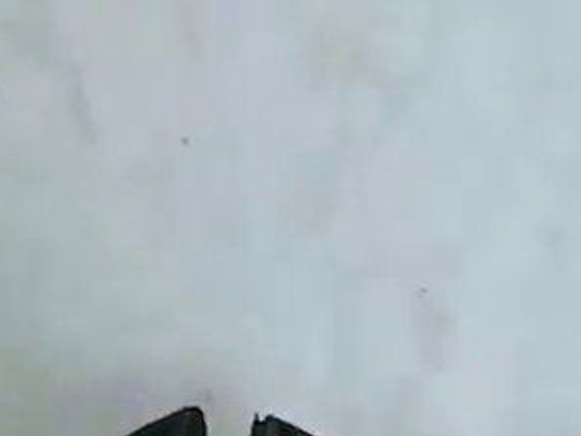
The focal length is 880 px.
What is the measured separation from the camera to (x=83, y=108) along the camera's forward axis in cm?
17.3

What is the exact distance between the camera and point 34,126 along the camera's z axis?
0.559 ft

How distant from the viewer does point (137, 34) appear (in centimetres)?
17.7

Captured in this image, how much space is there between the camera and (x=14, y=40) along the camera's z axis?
173 millimetres

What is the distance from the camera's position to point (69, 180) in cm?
17.0

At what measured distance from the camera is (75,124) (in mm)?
172

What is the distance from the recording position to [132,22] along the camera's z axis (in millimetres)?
178

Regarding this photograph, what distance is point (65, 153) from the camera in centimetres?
17.1

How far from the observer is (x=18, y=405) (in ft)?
0.53
